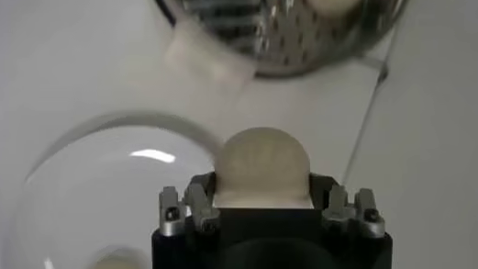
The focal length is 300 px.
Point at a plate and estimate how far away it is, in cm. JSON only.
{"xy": [85, 216], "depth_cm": 42.5}
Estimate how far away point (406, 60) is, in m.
0.59
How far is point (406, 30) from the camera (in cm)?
59.5
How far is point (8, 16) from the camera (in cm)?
40.8
